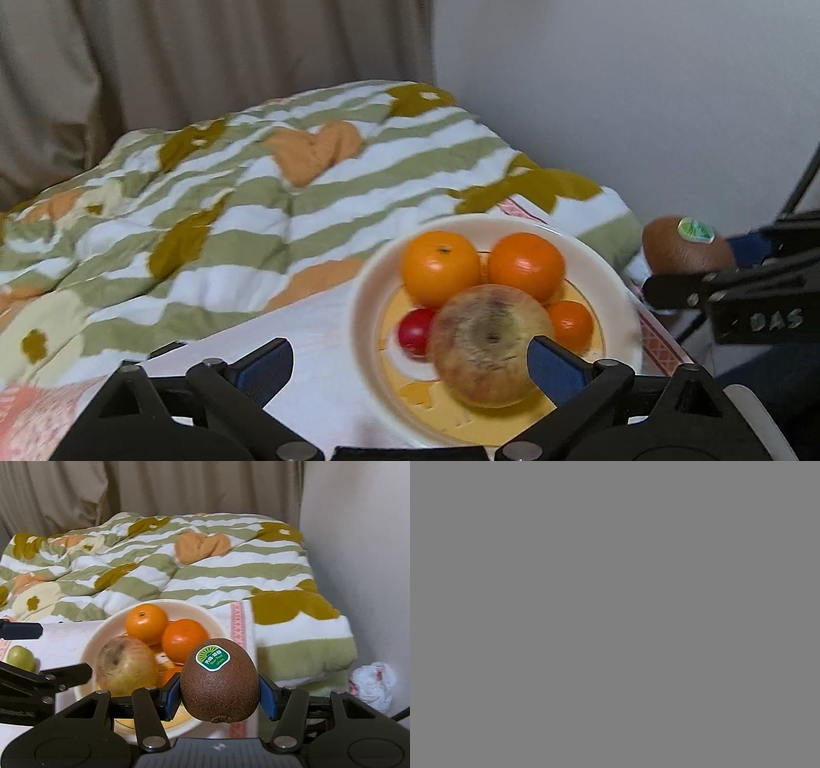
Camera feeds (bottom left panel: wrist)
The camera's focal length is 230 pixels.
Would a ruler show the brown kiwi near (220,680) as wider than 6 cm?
nope
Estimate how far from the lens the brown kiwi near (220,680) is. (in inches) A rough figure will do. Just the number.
4
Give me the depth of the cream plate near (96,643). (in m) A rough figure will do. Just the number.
0.28
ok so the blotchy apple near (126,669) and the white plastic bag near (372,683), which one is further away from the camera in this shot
white plastic bag
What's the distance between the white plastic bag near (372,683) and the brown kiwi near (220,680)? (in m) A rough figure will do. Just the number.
0.59
